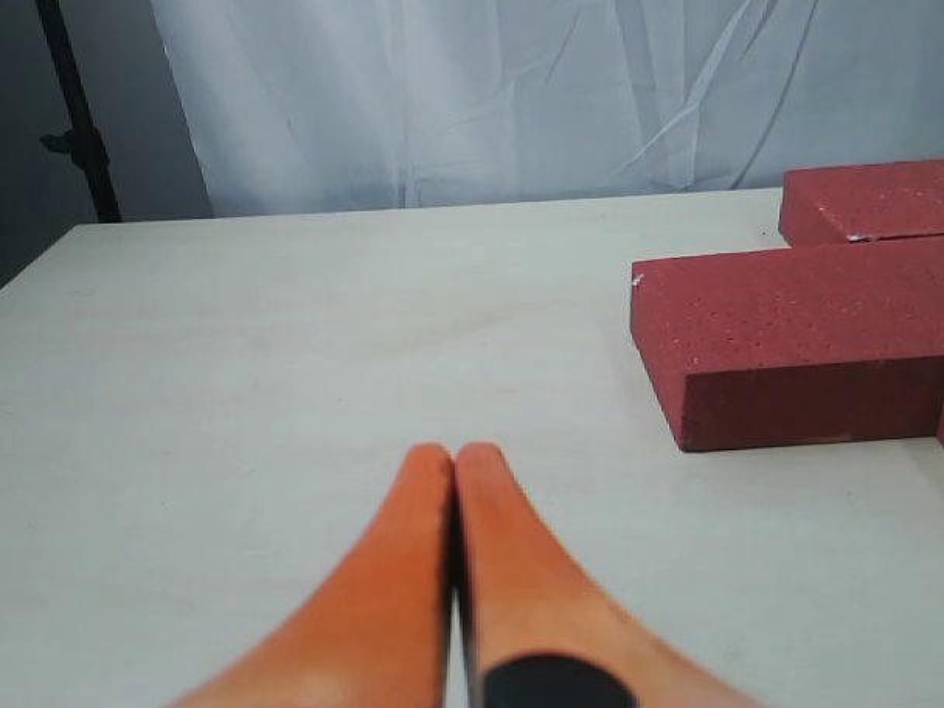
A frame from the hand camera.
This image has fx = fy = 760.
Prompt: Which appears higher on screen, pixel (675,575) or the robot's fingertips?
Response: The robot's fingertips.

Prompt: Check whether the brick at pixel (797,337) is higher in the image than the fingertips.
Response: Yes.

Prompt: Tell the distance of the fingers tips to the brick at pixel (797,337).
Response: 312mm.

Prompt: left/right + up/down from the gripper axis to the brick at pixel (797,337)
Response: Right by 172mm, then down by 78mm.

